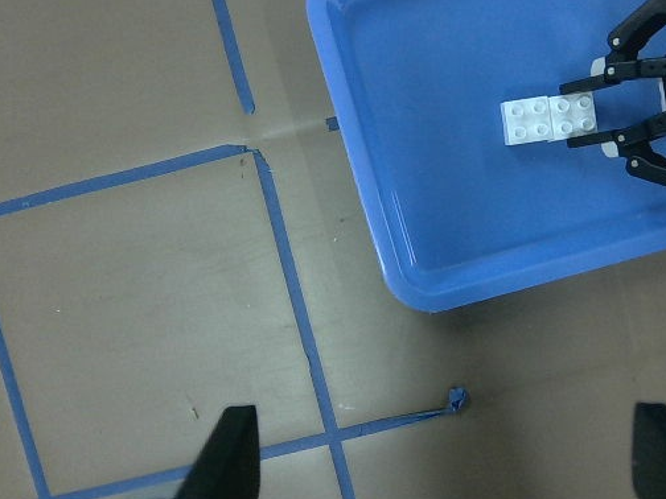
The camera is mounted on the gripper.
How big is the gap between the gripper tips and the blue tray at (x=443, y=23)? Use centimeters.
The gap is 35.6 centimeters.
